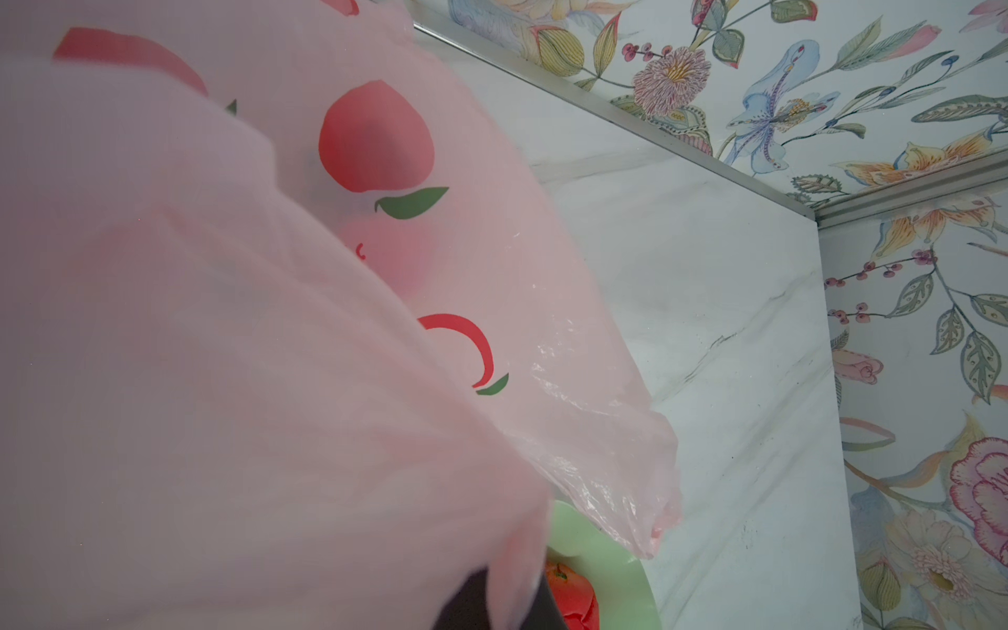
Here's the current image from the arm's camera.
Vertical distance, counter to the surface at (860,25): 16.2 centimetres
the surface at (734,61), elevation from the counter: 8.0 centimetres
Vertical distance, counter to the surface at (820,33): 14.0 centimetres
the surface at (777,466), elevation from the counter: 0.0 centimetres
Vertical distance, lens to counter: 27.4 centimetres
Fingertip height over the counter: 18.3 centimetres
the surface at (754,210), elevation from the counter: 0.0 centimetres
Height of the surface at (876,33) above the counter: 16.6 centimetres
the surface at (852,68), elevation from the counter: 13.7 centimetres
